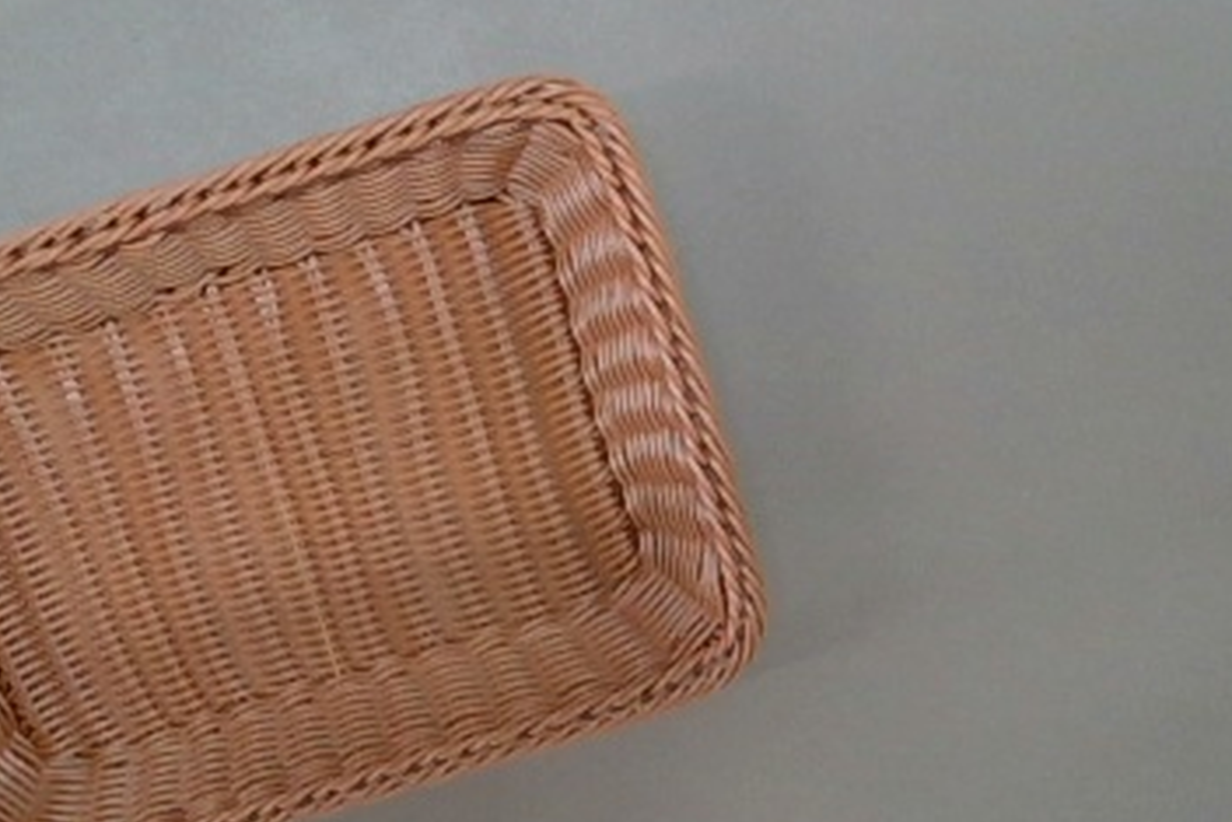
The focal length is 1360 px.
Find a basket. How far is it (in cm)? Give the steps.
Position in the image: (225, 505)
Endpoints: (157, 189), (351, 802)
Size in pixels = √((351 − 157)² + (802 − 189)²) = 643 px
Actual size ≈ 24.1 cm
Depth = focal length × actual size / size in pixels = 1360 × 24.1 / 643 = 51.0 cm
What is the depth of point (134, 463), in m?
0.557
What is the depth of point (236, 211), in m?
0.500
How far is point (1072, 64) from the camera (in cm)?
55.4
